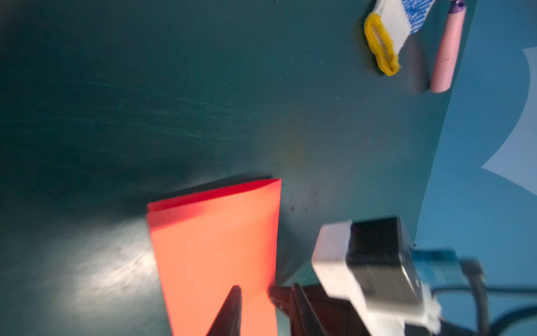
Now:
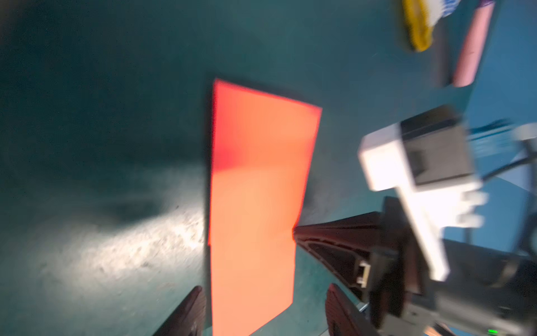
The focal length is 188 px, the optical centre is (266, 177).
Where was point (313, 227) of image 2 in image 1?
[289, 291]
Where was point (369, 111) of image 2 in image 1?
[339, 152]
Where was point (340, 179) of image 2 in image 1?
[316, 224]
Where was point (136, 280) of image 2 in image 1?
out of view
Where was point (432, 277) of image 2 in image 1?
out of view
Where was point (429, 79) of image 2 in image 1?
[404, 94]
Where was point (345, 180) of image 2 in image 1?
[322, 223]
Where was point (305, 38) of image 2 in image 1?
[252, 118]
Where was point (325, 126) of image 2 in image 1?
[291, 187]
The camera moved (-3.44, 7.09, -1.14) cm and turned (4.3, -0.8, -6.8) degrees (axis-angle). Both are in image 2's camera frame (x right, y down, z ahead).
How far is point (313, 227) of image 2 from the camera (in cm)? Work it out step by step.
In image 1: (289, 291)
Lens distortion: small, but non-square pixels can throw off triangulation
Depth: about 18.3 cm
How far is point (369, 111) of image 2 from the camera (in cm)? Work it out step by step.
In image 1: (339, 152)
Lens distortion: small
Corrected for the turn = (339, 152) rotated by (-4.3, 0.8, 6.8) degrees = (343, 175)
Parallax in y = 175 - 111 = 64 px
Pixels from centre = 175 - 177 = -2 px
Depth = (focal length * move down - pixels from centre * move ahead) / parallax = (188 * 7.09 - (-2) * (-1.14)) / 64 = (1332.92 - 2.28) / 64 = 1330.64 / 64 = 20.8 cm
